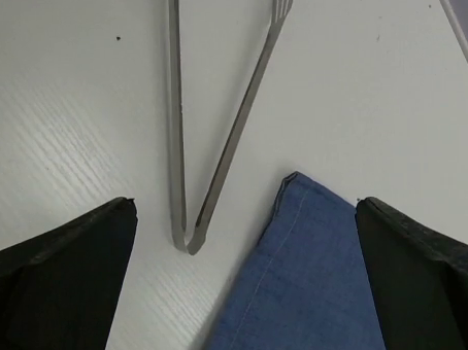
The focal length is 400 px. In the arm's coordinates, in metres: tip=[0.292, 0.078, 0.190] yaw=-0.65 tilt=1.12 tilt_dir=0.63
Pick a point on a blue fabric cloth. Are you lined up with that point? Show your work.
Blue fabric cloth: pixel (296, 334)
Going straight down, the gripper lands at: (134, 215)
Gap right in the picture ≈ 0.145 m
Gap up in the picture ≈ -0.103 m
Picture right, in the arm's axes = (cos(yaw), sin(yaw)) = (cos(-0.65), sin(-0.65)) = (0.796, -0.605)
Picture up, in the arm's axes = (-sin(yaw), cos(yaw)) = (0.605, 0.796)
Move = gap right × picture right + gap up × picture up = 0.145 × (0.796, -0.605) + (-0.103) × (0.605, 0.796) = (0.053, -0.170) m
Target = tip + move = (0.292, 0.078) + (0.053, -0.170) = (0.345, -0.092) m
Length of the move = √(0.053² + (-0.170)²) = 0.178 m
Lined up (within 0.02 m)? 0.178 ≥ 0.02, so no
